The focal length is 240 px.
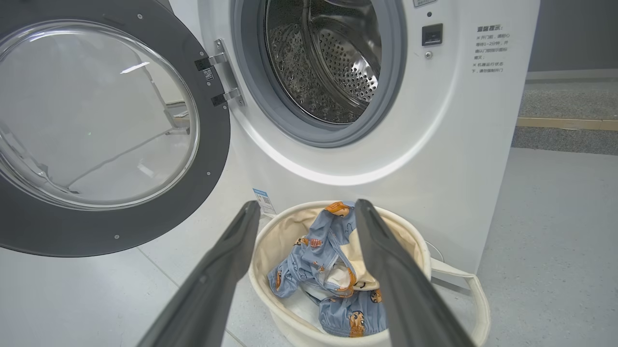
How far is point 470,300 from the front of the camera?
46.5cm

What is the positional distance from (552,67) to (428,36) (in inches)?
41.40

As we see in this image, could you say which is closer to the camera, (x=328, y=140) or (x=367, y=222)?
(x=367, y=222)

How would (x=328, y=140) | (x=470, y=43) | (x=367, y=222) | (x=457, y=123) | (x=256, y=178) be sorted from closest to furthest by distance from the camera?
(x=367, y=222) → (x=470, y=43) → (x=457, y=123) → (x=328, y=140) → (x=256, y=178)

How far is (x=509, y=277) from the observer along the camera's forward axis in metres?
0.485

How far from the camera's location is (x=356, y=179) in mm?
479

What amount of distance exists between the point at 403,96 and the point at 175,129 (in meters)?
0.414

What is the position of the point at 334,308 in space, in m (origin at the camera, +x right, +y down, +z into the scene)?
(0.045, 0.220, 0.383)

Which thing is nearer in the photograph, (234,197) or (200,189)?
(200,189)

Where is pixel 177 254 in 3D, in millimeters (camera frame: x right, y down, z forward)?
(-443, 280, 811)

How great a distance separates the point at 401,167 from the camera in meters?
0.386

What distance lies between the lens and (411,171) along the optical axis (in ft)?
1.247

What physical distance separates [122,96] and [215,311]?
0.465 meters

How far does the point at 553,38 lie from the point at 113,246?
59.08 inches

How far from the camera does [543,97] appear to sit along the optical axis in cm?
81.9

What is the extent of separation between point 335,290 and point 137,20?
547 millimetres

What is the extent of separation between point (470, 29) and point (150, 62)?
0.472 meters

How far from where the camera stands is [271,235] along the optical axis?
0.485 meters

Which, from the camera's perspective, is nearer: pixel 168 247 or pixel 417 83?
pixel 417 83

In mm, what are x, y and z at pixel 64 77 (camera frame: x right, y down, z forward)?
(-361, -145, 337)

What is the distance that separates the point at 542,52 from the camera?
87.2cm

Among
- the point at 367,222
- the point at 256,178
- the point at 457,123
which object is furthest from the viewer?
the point at 256,178

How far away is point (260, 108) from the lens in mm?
535
